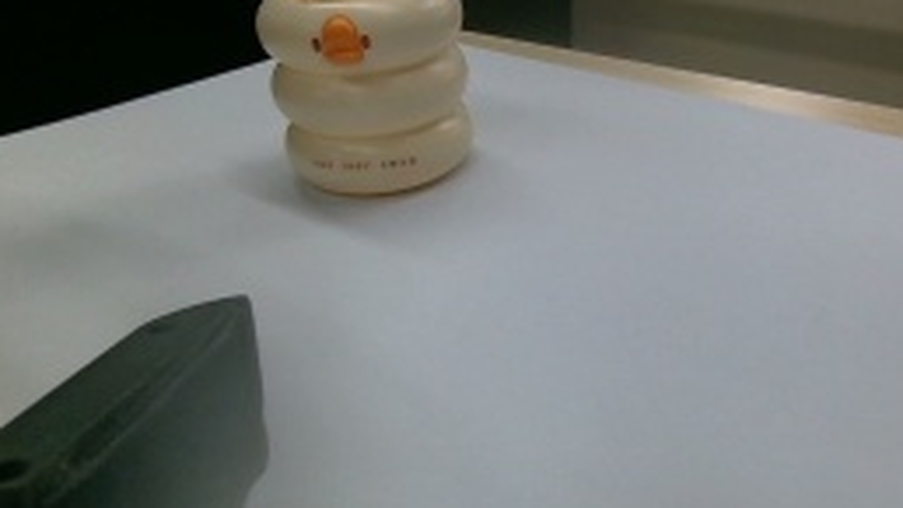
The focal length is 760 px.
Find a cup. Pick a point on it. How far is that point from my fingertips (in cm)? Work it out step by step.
Where the fingertips would meet: at (619, 330), depth: about 11.2 cm
Cup: at (362, 78), depth: about 35.8 cm
Ahead = object depth - fingertip depth = 35.8 - 11.2 = 24.6 cm
Right of the fingertips: about -10.1 cm
Down from the fingertips: about -10.1 cm
Straight-line distance = sqrt(ahead^2 + right^2 + down^2) = sqrt(24.6^2 + (-10.1)^2 + (-10.1)^2) = 28.4 cm
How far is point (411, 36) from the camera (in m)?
0.356
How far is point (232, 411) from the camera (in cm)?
8.1
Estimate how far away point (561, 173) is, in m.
0.404
